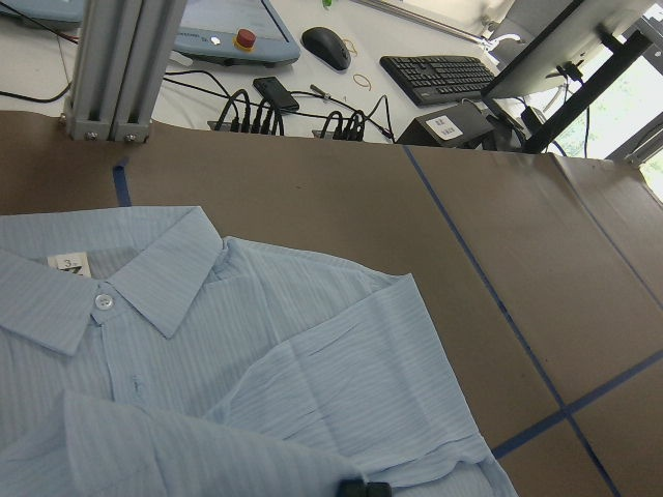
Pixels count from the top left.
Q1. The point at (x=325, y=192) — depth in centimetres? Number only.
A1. 55

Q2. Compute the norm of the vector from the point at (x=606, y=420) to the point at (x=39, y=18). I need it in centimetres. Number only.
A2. 84

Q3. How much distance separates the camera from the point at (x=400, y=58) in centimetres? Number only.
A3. 110

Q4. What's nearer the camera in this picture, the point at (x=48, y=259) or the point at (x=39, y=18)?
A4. point at (x=48, y=259)

